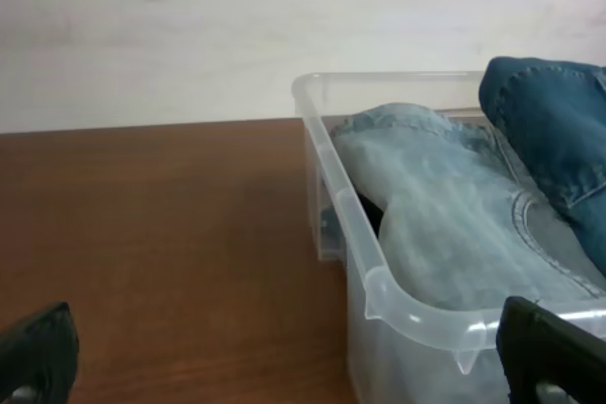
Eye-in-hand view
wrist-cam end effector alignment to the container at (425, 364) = 5.5 cm right and 7.5 cm down
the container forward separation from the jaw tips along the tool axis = 5.1 cm
